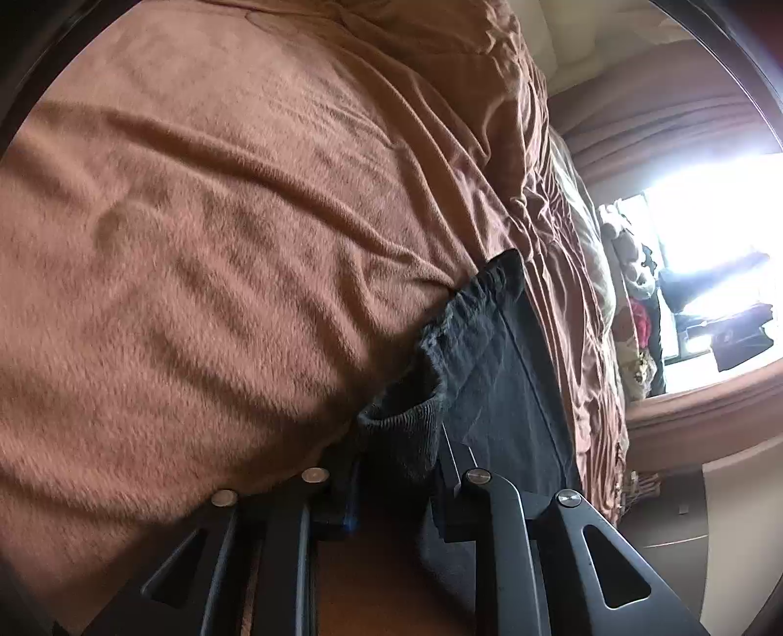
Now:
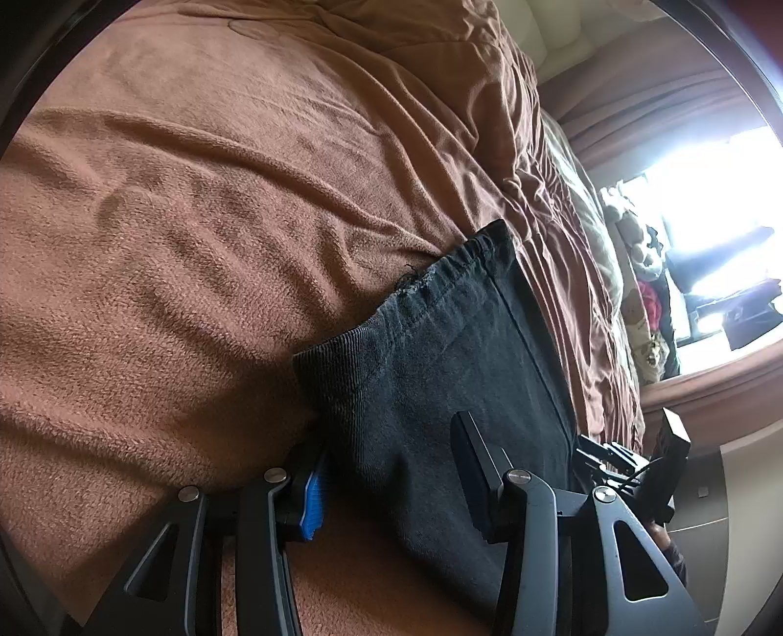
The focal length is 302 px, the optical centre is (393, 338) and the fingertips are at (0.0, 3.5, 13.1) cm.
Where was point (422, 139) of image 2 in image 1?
[438, 156]
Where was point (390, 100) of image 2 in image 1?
[409, 111]
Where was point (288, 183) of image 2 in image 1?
[306, 204]
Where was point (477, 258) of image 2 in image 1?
[488, 291]
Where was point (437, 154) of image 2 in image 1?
[451, 173]
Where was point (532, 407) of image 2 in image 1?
[530, 436]
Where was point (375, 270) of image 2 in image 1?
[391, 302]
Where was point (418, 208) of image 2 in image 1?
[432, 232]
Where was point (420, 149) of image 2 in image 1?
[435, 167]
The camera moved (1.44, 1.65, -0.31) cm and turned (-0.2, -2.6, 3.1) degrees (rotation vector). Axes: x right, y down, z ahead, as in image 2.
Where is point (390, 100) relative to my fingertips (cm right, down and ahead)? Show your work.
Match in image 1: (409, 111)
Lens distortion: too large to triangulate
Estimated depth ≈ 20.2 cm
Right of the camera ≈ -0.3 cm
Down from the camera ≈ -20.8 cm
Offset = (right, down, depth) - fingertips = (-0.3, -20.8, 20.2) - (0.0, 3.5, 13.1) = (-0.3, -24.3, 7.1) cm
If I closed now, would that point be between the fingertips? no
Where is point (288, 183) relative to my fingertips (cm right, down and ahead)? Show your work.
Match in image 1: (306, 204)
Lens distortion: too large to triangulate
Estimated depth ≈ 12.3 cm
Right of the camera ≈ -5.0 cm
Down from the camera ≈ -7.4 cm
Offset = (right, down, depth) - fingertips = (-5.0, -7.4, 12.3) - (0.0, 3.5, 13.1) = (-5.0, -10.9, -0.8) cm
If I closed now, would that point be between the fingertips? no
